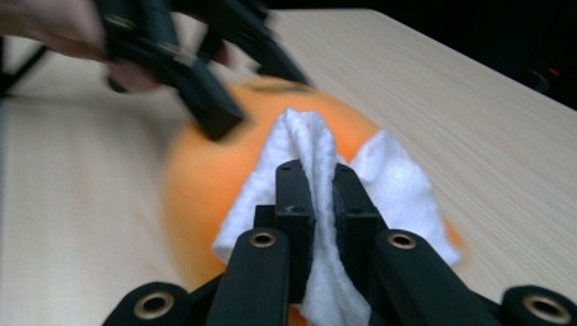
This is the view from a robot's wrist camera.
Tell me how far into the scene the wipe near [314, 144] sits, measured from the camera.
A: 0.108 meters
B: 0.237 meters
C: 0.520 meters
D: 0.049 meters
A
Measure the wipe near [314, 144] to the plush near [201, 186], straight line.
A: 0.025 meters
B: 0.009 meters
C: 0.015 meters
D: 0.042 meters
D
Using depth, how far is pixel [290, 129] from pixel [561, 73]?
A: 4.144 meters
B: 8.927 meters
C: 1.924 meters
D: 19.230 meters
C
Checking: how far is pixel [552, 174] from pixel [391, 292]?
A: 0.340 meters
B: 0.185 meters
A
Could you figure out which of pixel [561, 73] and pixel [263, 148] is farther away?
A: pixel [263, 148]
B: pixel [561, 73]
B
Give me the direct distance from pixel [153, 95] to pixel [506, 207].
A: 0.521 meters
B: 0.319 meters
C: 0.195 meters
B
